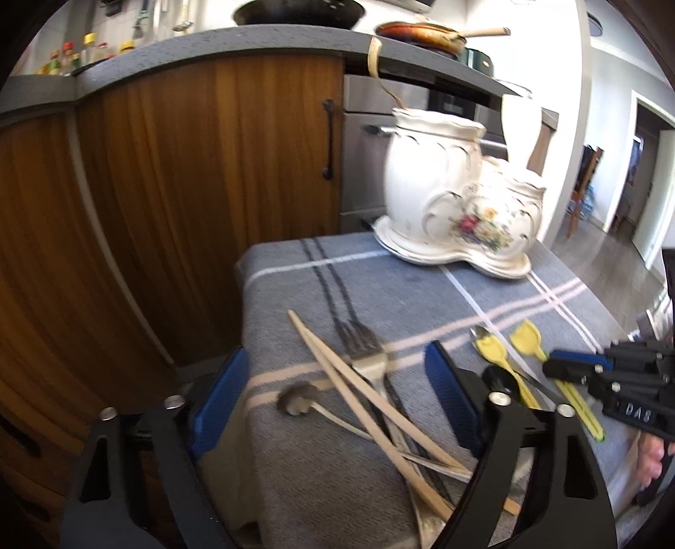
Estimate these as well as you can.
> Depth comparison between the point at (541,291) and the point at (406,123): which is farther? Use a full sentence.
Between the point at (406,123) and the point at (541,291), the one that lies farther from the camera is the point at (541,291).
> If you stretched a string from the point at (406,458) straight to the point at (406,123), how long would it be? Use a full sentence.
The straight-line distance between the point at (406,458) and the point at (406,123) is 240 millimetres.
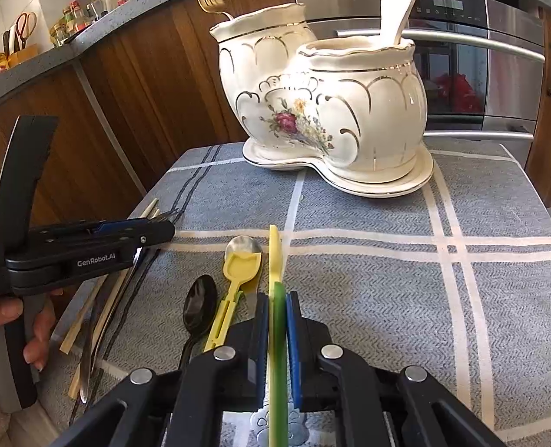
> Depth comparison between the point at (119,167) and the point at (398,132): which is farther? Use a full sentence.
Between the point at (398,132) and the point at (119,167), the one that lies farther from the camera is the point at (119,167).
> If you stretched a string from the point at (254,357) straight to the point at (172,30), how long would it be? Use a full sentence.
The straight-line distance between the point at (254,357) and the point at (172,30) is 539 millimetres.
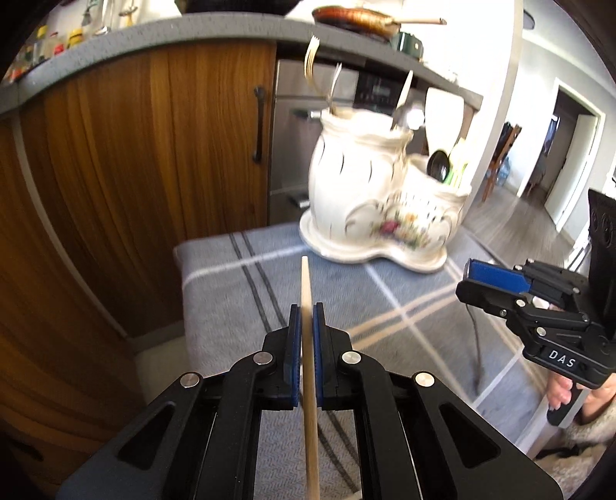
> Depth comparison between the point at (383,112) and the point at (434,144): which is farther? Use a full sentence.
Between the point at (434,144) and the point at (383,112), the one that lies farther from the camera is the point at (383,112).
> If you stretched a string from the point at (359,154) straight to the point at (434,144), how long would it be? Use a full sentence.
The straight-line distance between the point at (359,154) and the point at (434,144) is 128 millimetres.
